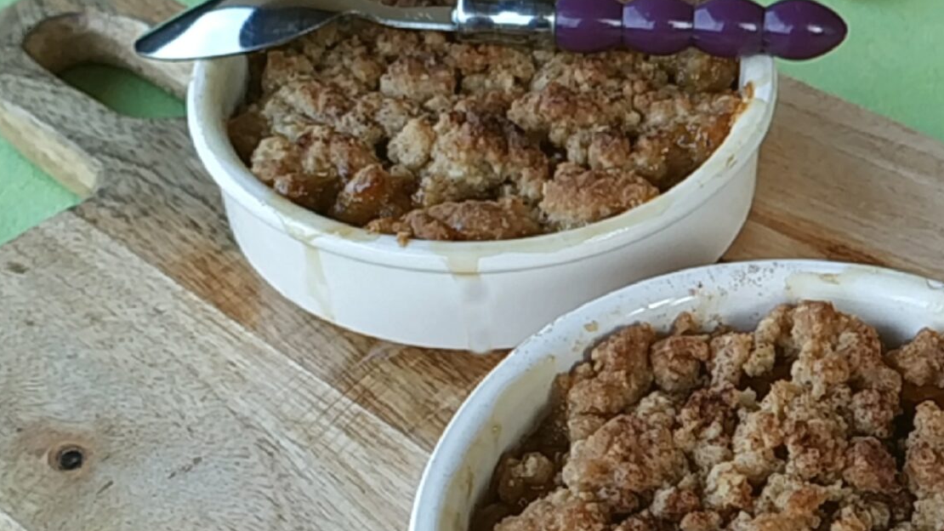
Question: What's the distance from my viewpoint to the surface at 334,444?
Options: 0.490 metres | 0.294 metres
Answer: 0.490 metres

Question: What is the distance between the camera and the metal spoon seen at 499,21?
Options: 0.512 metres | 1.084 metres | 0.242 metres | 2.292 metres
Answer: 0.512 metres

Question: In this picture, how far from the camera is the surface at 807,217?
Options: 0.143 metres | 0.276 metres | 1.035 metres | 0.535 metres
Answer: 0.535 metres

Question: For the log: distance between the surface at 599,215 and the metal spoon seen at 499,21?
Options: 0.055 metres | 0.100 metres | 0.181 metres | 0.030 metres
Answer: 0.055 metres

